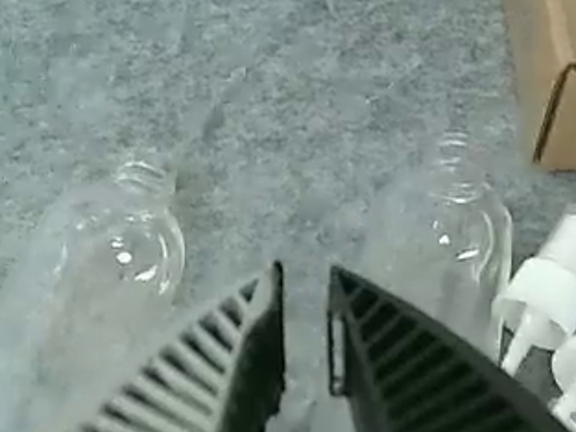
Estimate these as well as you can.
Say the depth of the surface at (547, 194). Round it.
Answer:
Depth: 31 cm.
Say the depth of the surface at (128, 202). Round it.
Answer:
Depth: 32 cm.
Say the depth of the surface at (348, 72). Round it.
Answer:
Depth: 36 cm.
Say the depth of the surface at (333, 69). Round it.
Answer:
Depth: 36 cm.
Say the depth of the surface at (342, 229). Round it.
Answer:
Depth: 31 cm.
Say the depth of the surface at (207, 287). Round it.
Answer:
Depth: 30 cm.
